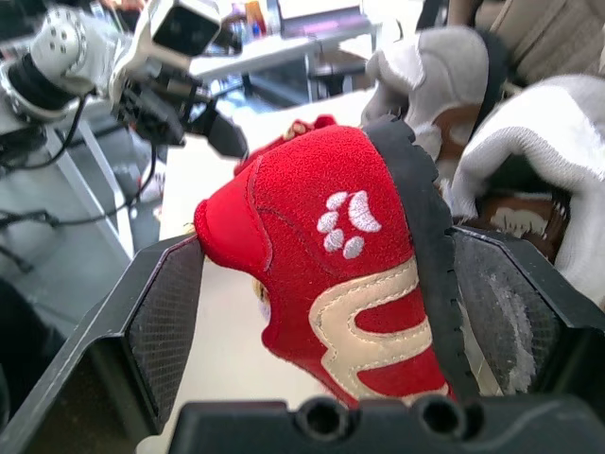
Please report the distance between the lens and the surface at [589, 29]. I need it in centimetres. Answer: about 18.3 cm
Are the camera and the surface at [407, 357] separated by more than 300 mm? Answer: no
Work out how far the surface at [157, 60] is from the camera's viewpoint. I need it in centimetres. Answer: about 28.5 cm
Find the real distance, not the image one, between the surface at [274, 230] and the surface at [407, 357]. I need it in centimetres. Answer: about 5.6 cm
